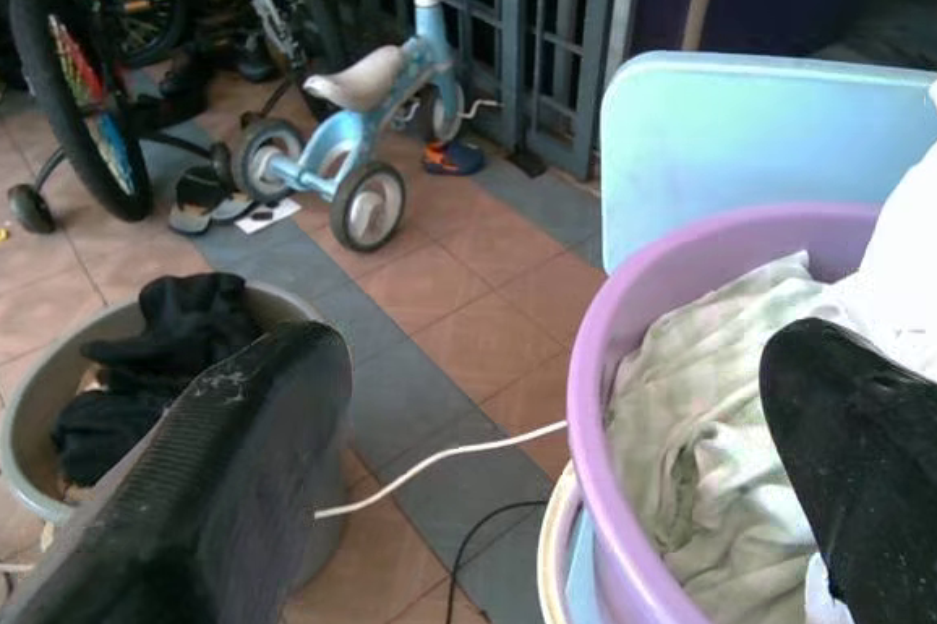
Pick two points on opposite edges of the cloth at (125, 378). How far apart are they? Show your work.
Physical size: about 25.2 cm
Endpoints: (55, 442), (240, 277)
Size in pixels = sqrt((240 - 55)^2 + (442 - 277)^2) = 248 px
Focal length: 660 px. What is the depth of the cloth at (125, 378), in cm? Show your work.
Distance = focal length * physical size / size in pixels = 660 * 25.2 / 248 = 67.1 cm
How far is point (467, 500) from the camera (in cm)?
94.1
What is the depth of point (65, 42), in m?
1.18
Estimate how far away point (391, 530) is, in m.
0.91
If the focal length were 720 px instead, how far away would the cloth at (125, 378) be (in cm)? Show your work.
Distance = focal length * physical size / size in pixels = 720 * 25.2 / 248 = 73.2 cm
